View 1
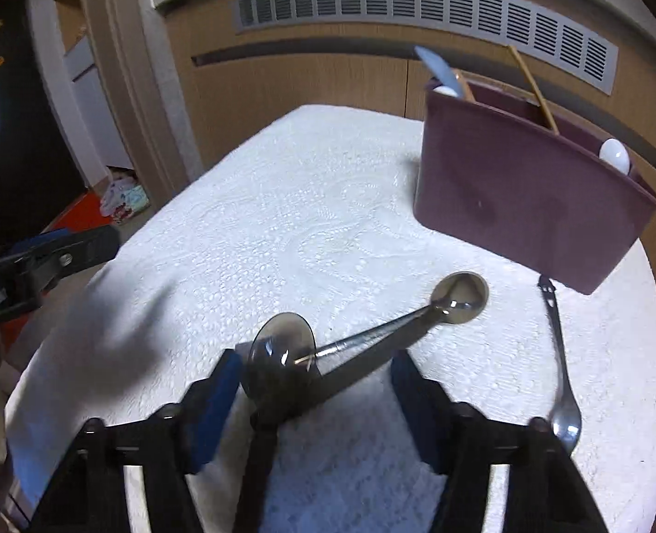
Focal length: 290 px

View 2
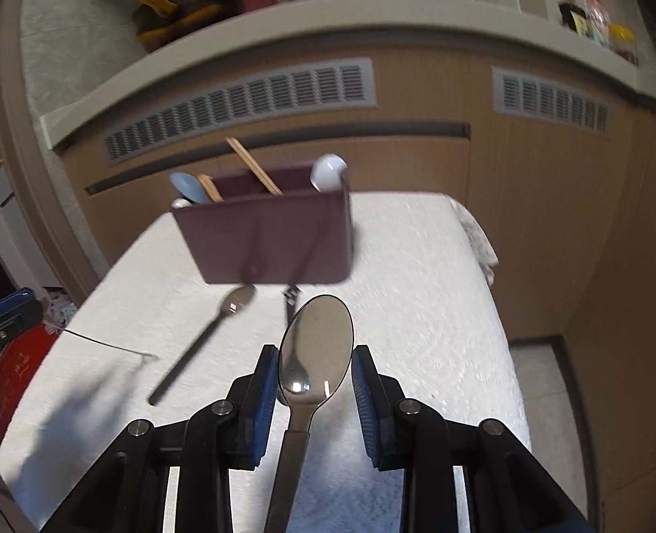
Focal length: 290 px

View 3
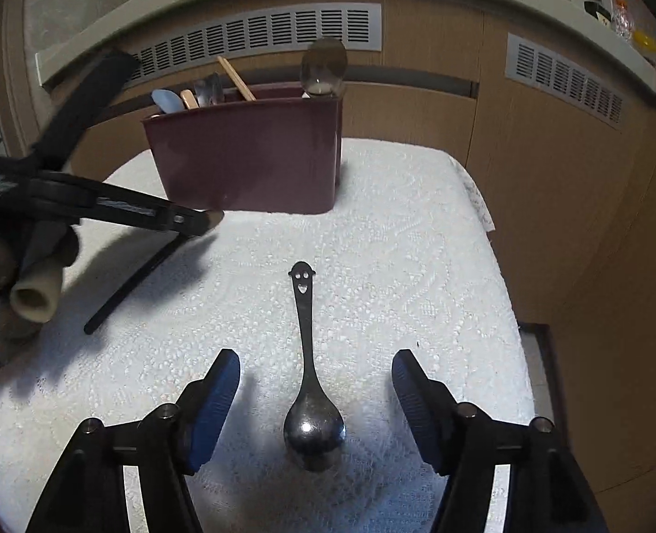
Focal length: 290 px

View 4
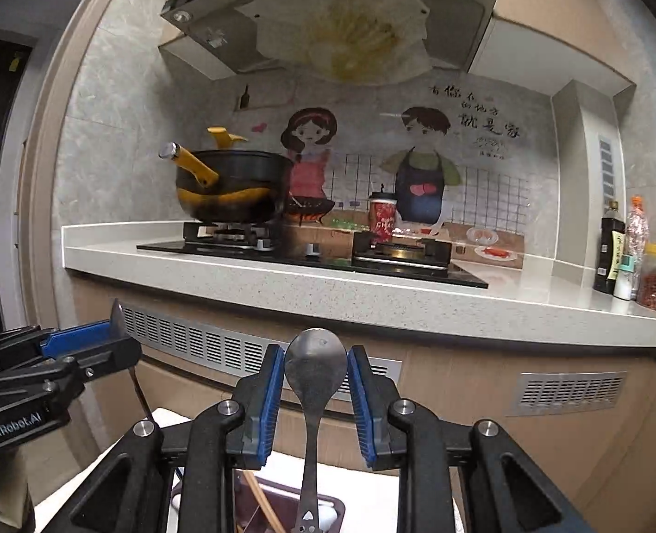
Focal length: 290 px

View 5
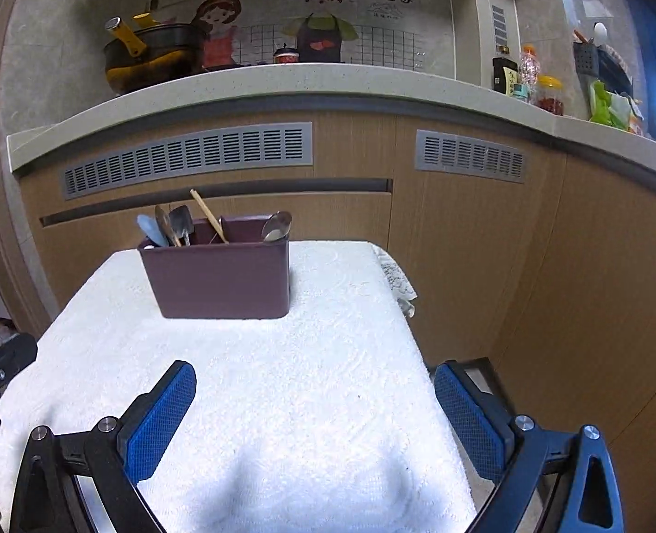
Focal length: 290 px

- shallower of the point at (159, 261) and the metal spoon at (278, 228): the point at (159, 261)
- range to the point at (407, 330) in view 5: 0.334 m
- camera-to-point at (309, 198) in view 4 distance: 0.949 m
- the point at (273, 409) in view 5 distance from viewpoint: 0.233 m
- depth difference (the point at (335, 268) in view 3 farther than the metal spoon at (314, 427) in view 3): 0.089 m
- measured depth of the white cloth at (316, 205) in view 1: 0.231 m
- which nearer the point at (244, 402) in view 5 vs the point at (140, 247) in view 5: the point at (244, 402) in view 5
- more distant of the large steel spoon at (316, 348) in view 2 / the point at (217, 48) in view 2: the point at (217, 48) in view 2
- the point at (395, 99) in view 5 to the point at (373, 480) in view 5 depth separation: 0.269 m
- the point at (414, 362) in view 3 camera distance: 0.104 m
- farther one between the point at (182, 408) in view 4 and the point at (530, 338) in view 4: the point at (182, 408) in view 4
